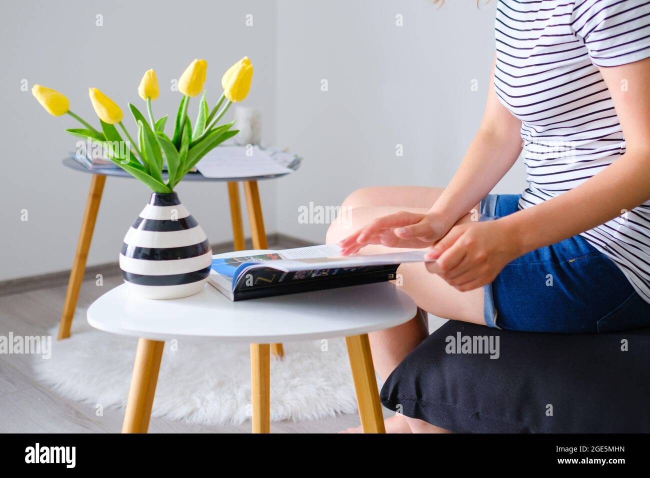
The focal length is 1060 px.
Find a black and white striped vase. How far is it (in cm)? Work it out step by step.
Pixel: (165, 251)
Edge pixels: (165, 194), (165, 298)
Apparent span = 298 - 194 = 104 px
Actual span ≈ 17.1 cm
Distance = focal length * actual span / apparent span = 1060 * 17.1 / 104 = 174.3 cm
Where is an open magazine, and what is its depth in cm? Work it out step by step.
Pixel: (299, 270)
Edge pixels: (208, 278), (422, 261)
Apparent span = sqrt((422 - 208)^2 + (278 - 261)^2) = 215 px
Actual span ≈ 35.0 cm
Distance = focal length * actual span / apparent span = 1060 * 35.0 / 215 = 172.6 cm
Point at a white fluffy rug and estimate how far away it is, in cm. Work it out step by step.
Pixel: (200, 376)
Edge pixels: (34, 365), (353, 389)
Apparent span = sqrt((353 - 34)^2 + (389 - 365)^2) = 320 px
Actual span ≈ 83.1 cm
Distance = focal length * actual span / apparent span = 1060 * 83.1 / 320 = 275.3 cm
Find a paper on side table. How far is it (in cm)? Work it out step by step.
Pixel: (239, 163)
Edge pixels: (198, 162), (292, 170)
Apparent span = sqrt((292 - 198)^2 + (170 - 162)^2) = 94 px
Actual span ≈ 25.0 cm
Distance = focal length * actual span / apparent span = 1060 * 25.0 / 94 = 281.9 cm
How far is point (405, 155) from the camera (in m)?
3.848
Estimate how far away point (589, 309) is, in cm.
184.4
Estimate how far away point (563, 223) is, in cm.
168.9
